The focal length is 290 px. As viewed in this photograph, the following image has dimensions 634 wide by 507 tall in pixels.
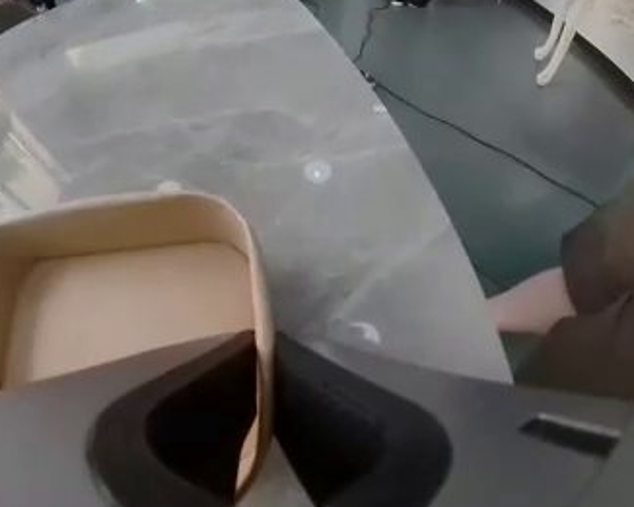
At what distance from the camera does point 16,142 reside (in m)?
0.19

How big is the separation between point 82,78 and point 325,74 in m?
0.29

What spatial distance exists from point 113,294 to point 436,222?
19.2 centimetres

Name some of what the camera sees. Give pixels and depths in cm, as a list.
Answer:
- container (117, 298): 13.1 cm

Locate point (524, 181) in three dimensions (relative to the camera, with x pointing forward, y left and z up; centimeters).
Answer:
(117.7, -91.7, 27.2)

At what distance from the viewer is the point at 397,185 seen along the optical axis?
195 mm

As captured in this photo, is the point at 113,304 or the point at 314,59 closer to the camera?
the point at 113,304

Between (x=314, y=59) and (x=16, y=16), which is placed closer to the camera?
(x=314, y=59)

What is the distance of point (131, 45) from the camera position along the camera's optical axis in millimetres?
263

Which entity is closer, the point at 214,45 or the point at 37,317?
the point at 37,317

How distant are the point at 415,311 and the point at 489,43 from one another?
2478 mm

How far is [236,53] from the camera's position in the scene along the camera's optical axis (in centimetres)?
25.4

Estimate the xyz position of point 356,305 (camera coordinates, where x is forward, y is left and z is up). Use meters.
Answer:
(0.163, -0.022, -0.028)

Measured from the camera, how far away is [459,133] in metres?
1.28

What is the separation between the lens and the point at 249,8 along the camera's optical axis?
0.992 ft

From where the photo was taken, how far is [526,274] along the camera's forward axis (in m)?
1.01

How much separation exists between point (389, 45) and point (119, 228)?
2.04 meters

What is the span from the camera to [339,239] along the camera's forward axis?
0.581ft
